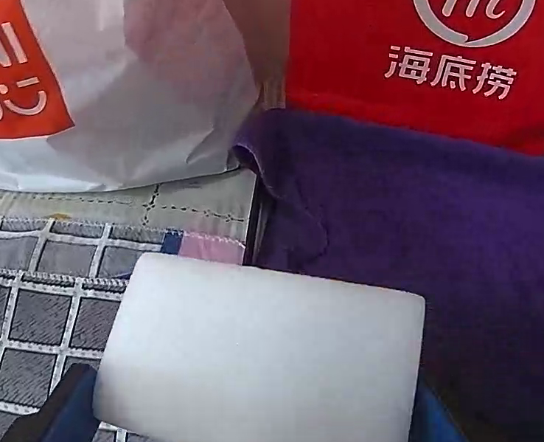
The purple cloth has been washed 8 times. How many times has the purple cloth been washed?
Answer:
8 times
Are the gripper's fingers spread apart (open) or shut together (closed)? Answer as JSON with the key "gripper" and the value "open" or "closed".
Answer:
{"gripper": "open"}
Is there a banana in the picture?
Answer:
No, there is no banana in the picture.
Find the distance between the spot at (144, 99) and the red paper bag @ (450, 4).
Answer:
About 19.8 cm
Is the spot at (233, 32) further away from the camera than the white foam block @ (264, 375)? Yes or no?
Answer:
Yes
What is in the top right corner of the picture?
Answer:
A red bag with white writing
